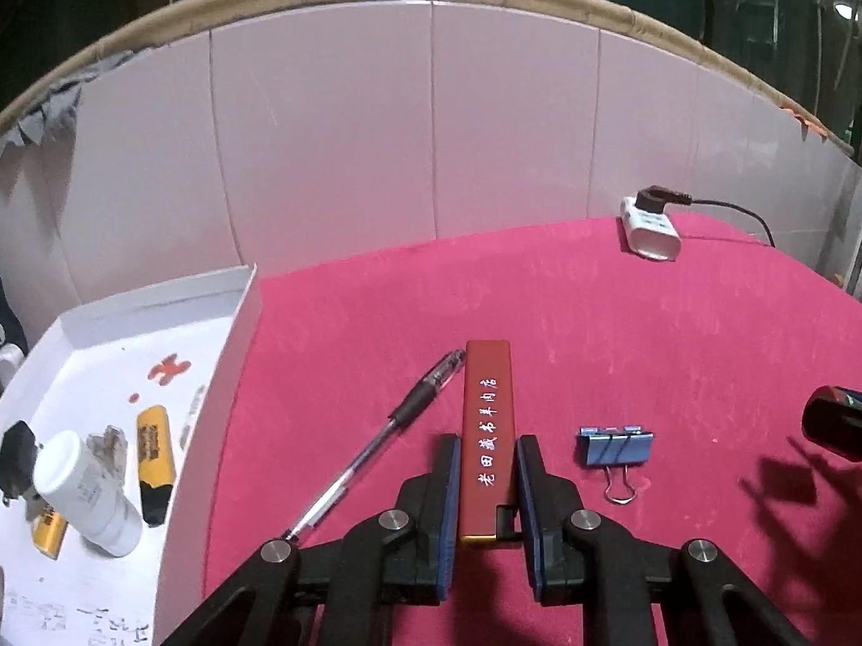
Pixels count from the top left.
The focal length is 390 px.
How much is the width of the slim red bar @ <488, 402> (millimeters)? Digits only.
15
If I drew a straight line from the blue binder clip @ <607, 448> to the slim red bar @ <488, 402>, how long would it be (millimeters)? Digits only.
73
